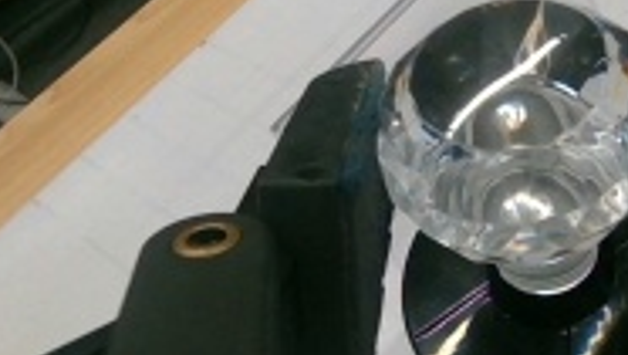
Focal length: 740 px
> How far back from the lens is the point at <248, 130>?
Looks like 14.9 in.
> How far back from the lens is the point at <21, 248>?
Looks like 15.2 in.
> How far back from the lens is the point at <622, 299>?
Looks like 4.1 in.
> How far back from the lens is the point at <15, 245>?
Looks like 15.3 in.
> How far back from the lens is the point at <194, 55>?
Looks like 16.9 in.
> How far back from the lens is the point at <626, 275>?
Looks like 4.1 in.
